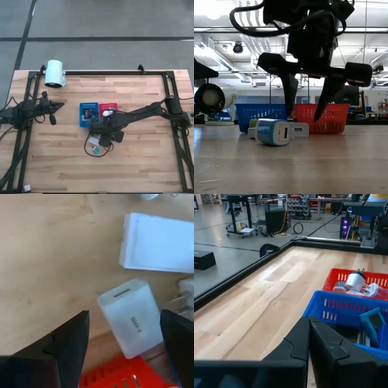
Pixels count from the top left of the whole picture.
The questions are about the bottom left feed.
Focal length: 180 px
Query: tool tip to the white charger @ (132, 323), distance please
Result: 1.5 centimeters, roughly.
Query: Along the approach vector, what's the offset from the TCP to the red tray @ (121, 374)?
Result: About 0.8 centimeters, forward only.
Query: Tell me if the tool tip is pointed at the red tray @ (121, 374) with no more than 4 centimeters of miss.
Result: nope
